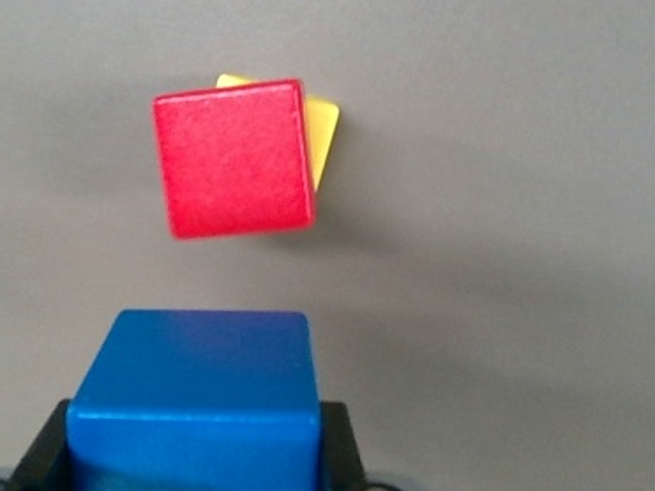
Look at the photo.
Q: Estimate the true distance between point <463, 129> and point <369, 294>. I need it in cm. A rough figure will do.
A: Point <463, 129> and point <369, 294> sit about 9cm from each other.
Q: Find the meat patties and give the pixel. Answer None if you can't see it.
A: None
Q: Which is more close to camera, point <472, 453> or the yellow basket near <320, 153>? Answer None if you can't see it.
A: None
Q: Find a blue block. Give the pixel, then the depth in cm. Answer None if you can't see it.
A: <195, 445>, 13cm
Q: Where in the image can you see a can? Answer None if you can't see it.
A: None
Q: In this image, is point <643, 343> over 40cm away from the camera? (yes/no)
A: no
